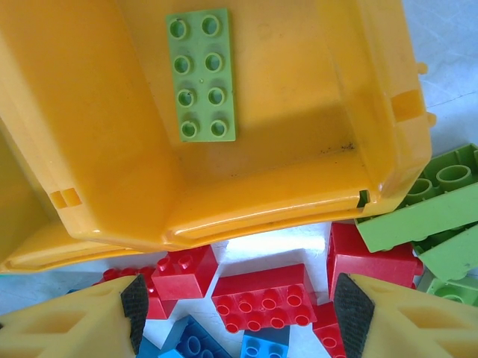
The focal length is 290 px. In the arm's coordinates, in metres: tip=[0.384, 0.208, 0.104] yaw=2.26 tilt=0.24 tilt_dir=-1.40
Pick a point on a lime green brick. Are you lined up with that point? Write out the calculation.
Lime green brick: at (461, 291)
Spot straight below the gripper: (260, 224)
Error right in the image ≈ 0.109 m
Error up in the image ≈ -0.052 m
Image right, in the arm's axes = (cos(yaw), sin(yaw)) = (cos(2.26), sin(2.26)) = (-0.636, 0.772)
Image up, in the arm's axes = (-sin(yaw), cos(yaw)) = (-0.772, -0.636)
Move = error right · image right + error up · image up = 0.109 · (-0.636, 0.772) + (-0.052) · (-0.772, -0.636) = (-0.029, 0.117) m
Goal = tip + move = (0.384, 0.208) + (-0.029, 0.117) = (0.355, 0.325) m
Length of the move = √((-0.029)² + 0.117²) = 0.121 m
Lined up (within 0.02 m)? 0.121 ≥ 0.02, so no
